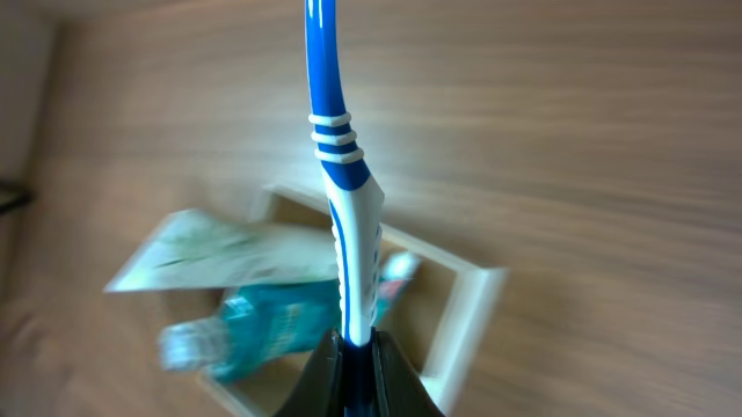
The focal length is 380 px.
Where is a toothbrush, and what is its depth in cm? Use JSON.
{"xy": [351, 187], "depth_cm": 8.3}
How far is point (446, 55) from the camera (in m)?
0.363
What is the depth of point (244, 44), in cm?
50.0
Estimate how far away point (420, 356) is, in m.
0.341
